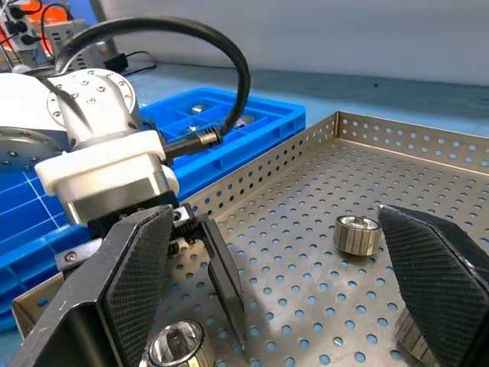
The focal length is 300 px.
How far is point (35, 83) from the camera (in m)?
0.181
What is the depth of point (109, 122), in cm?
17.9
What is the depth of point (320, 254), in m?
0.246
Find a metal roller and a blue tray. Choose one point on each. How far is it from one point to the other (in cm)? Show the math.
Metal roller: pixel (357, 233), depth ≈ 22.3 cm
Blue tray: pixel (38, 217), depth ≈ 30.2 cm
Gap in the image plane ≈ 29.2 cm
Depth gap = 30.2 − 22.3 = 7.9 cm
Distance = √(gap in the image plane² + depth gap²) = √(29.2² + 7.9²) = 30.2 cm
